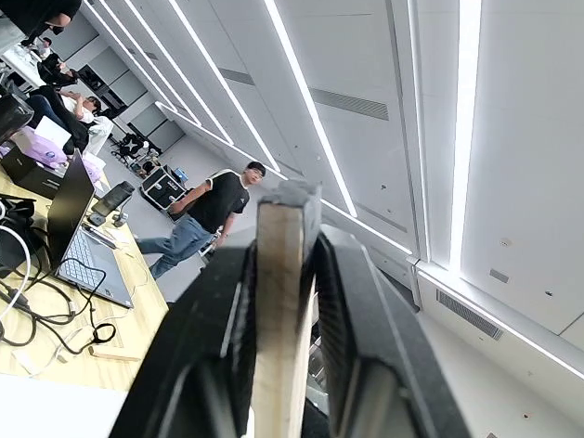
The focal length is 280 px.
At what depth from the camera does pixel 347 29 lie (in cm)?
210.1

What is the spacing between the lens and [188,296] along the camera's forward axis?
0.215 ft

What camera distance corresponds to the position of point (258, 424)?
9.5cm

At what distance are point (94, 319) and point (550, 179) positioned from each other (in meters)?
2.453

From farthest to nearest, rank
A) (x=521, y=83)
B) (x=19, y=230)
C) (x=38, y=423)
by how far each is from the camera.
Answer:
1. (x=521, y=83)
2. (x=19, y=230)
3. (x=38, y=423)

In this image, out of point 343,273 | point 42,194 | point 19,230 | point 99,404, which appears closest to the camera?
point 343,273

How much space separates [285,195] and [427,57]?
2.196 metres

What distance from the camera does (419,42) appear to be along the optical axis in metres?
1.783

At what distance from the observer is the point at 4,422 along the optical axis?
0.334 meters

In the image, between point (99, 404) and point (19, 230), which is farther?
point (19, 230)

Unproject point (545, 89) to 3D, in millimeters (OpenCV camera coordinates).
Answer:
(1337, -681, 1488)

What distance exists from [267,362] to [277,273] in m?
0.031

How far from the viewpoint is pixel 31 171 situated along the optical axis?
0.886 meters

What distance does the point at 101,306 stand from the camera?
2.362 ft

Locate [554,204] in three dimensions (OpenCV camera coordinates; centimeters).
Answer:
(176.3, -9.5, 189.2)

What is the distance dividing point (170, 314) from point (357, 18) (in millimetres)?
2429

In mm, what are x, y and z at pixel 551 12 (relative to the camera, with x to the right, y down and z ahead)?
(1167, -926, 1242)

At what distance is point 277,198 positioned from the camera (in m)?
0.074

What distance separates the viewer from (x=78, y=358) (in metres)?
0.528

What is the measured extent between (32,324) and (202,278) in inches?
25.76

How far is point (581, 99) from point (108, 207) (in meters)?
2.322

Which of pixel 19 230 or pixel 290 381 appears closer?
pixel 290 381

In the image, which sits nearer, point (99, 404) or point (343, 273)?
point (343, 273)
